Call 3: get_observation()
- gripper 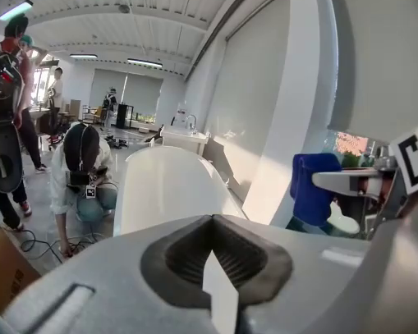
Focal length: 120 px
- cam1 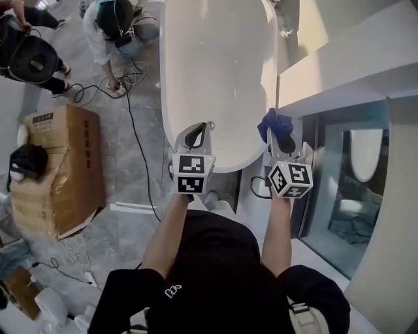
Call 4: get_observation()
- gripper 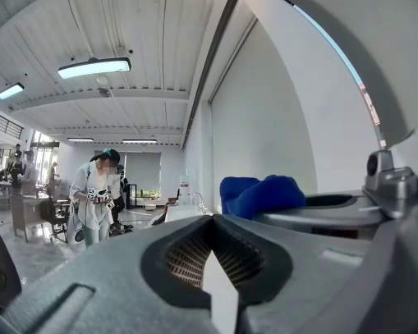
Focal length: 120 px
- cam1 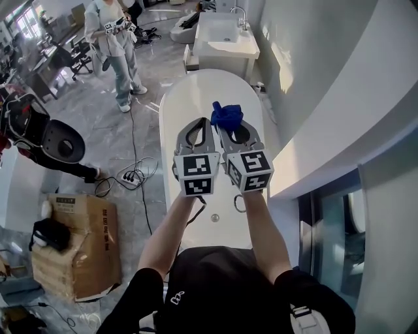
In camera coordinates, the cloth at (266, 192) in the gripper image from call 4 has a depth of 8.8 cm.
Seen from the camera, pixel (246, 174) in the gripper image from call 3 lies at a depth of 91.4 cm.
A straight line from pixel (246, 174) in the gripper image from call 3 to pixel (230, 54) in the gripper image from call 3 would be 173.7 cm long.
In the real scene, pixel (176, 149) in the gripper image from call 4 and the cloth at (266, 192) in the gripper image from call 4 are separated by 460.8 cm, point to point.
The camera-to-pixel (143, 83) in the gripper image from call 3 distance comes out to 363.7 cm.
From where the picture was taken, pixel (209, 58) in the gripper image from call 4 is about 129.8 cm away.
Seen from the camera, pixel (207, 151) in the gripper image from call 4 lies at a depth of 186.4 cm.
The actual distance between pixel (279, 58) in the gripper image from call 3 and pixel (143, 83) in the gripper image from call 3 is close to 478.6 cm.
